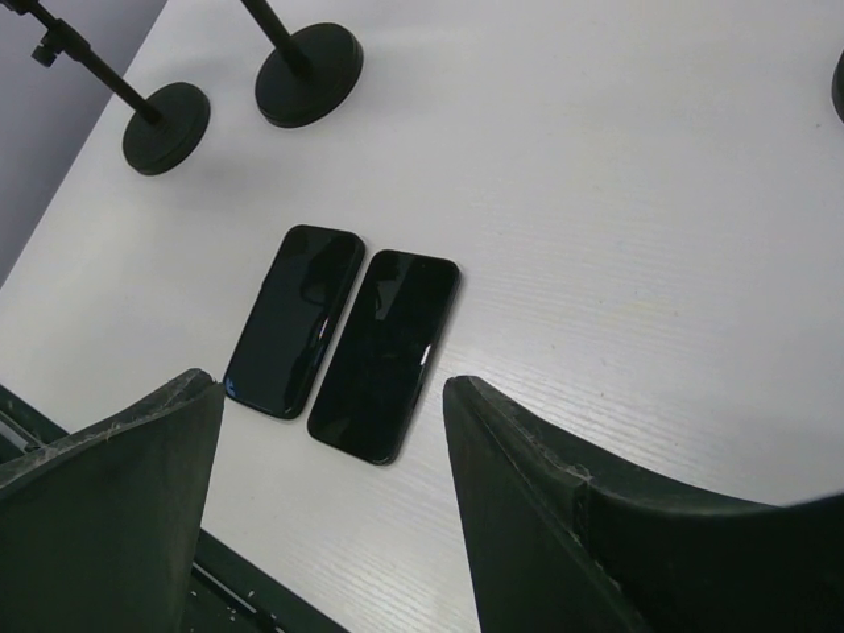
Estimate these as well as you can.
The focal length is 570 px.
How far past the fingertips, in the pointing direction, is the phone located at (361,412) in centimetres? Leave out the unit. 11.6
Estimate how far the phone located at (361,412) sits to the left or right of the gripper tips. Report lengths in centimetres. right 1.7
